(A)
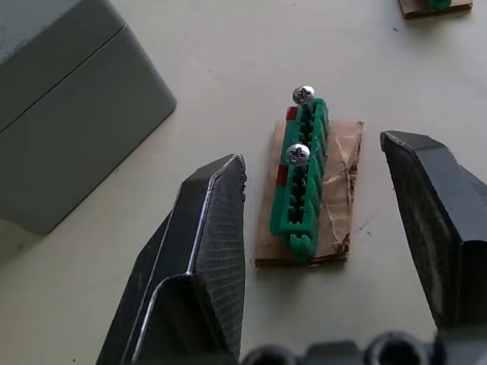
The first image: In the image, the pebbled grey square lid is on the left.
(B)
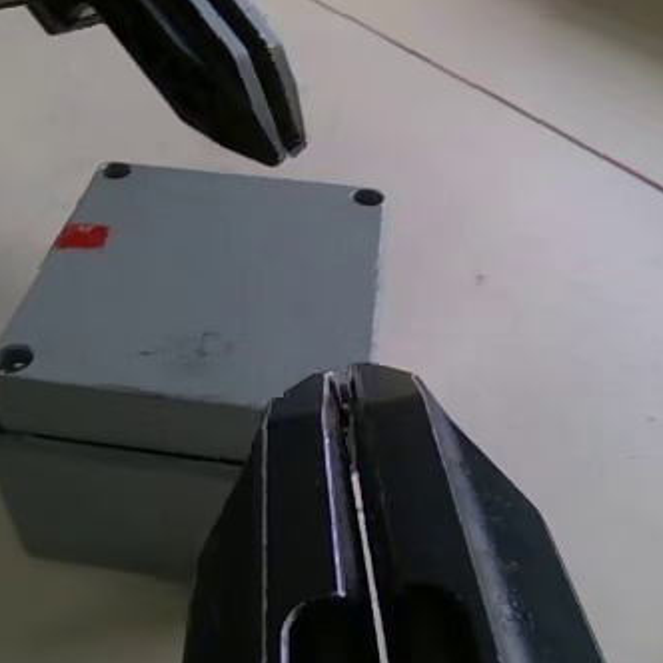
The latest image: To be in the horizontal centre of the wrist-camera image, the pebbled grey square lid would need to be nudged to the right.
